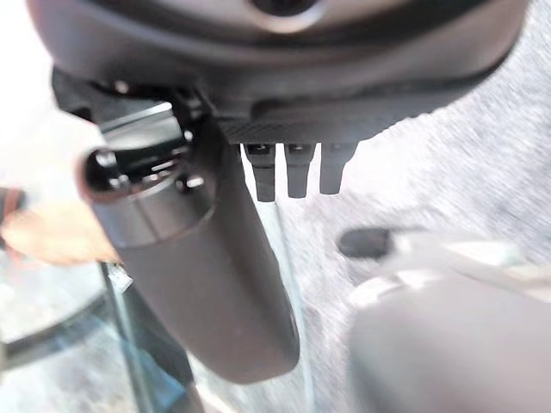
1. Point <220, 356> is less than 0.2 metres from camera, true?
Yes.
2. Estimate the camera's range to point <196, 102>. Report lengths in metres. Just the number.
0.060
